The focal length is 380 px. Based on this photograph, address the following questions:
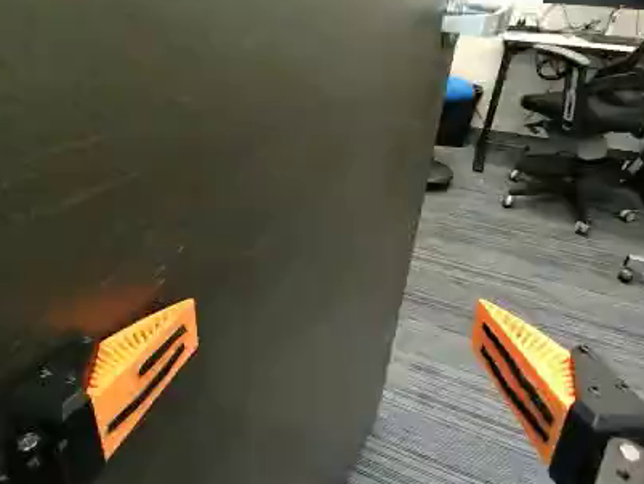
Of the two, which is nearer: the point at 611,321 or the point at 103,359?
the point at 103,359

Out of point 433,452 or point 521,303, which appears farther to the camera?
point 521,303

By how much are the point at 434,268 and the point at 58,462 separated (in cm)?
162.5

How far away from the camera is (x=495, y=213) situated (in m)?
2.006

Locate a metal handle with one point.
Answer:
(476,23)

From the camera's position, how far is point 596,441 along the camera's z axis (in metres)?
0.110

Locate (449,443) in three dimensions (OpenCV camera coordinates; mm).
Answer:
(338, 533, 1038)

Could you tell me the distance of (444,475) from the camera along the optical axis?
97.5 centimetres

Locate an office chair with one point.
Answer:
[612, 87]

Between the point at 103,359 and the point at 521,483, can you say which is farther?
the point at 521,483

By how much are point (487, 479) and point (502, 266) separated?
0.916 m

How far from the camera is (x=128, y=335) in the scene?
14.9 cm

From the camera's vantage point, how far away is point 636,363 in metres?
1.265

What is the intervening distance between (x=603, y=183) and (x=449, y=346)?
1.831 metres

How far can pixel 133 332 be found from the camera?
151 mm

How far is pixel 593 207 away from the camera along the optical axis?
210.5 centimetres

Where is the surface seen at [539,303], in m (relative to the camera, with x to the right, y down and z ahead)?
(0.833, 0.233, 1.478)

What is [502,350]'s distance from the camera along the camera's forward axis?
15.7 centimetres

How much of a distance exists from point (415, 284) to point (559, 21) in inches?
81.08
